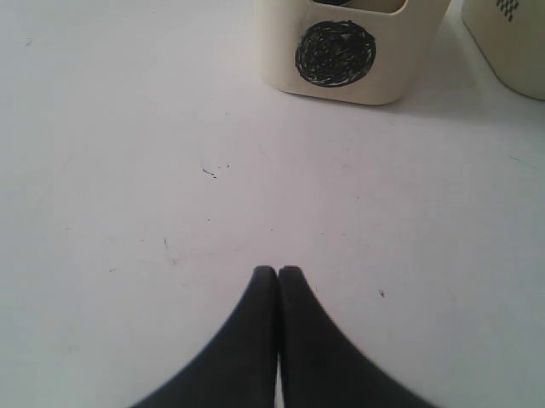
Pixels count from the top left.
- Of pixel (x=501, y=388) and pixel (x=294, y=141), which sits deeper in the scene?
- Pixel (x=294, y=141)
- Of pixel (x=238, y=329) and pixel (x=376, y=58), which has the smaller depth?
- Pixel (x=238, y=329)
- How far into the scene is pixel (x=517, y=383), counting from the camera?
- Approx. 19.3 cm
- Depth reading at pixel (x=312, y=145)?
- Approx. 28.7 cm
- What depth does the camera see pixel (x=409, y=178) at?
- Approx. 27.2 cm
